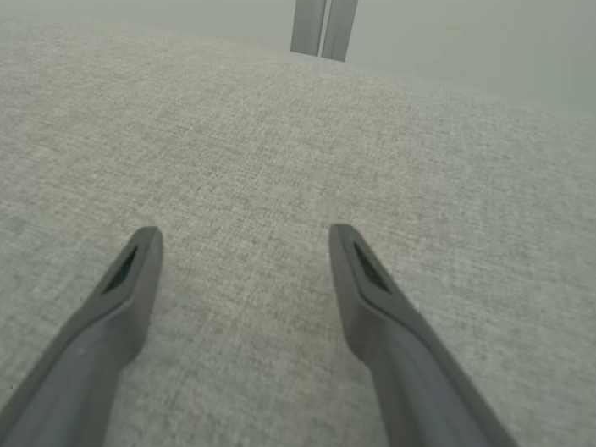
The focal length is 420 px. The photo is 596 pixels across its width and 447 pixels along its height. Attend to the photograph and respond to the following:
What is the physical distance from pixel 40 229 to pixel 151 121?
0.066m

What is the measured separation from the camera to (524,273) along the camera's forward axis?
12.7cm

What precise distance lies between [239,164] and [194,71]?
0.081 metres

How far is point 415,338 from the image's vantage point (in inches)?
3.03

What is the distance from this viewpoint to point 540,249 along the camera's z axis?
0.135m

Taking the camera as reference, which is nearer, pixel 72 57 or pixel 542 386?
pixel 542 386

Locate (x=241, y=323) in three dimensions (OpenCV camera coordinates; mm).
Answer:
(-13, 24, 100)

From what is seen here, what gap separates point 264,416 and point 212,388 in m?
0.012

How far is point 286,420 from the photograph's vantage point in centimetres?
8.6

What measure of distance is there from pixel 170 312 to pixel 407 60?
52.3cm

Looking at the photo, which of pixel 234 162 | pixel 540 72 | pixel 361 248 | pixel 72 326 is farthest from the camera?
pixel 540 72

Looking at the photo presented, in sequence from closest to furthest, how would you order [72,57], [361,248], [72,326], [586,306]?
[72,326]
[361,248]
[586,306]
[72,57]

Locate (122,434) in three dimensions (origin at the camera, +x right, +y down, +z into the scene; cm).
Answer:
(-3.4, 4.1, 7.8)

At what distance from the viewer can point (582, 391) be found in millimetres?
103

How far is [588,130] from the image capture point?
0.202 meters

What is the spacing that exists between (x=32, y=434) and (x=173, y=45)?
0.694 feet

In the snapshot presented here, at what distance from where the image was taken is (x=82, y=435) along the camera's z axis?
0.063m

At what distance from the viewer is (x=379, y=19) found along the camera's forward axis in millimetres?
518

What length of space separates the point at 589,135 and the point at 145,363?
0.204 metres

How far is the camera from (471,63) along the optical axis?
52.4cm

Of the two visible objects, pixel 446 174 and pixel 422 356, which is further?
pixel 446 174

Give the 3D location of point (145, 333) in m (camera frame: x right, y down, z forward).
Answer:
(-0.033, 0.024, 0.088)

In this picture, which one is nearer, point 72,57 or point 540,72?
point 72,57
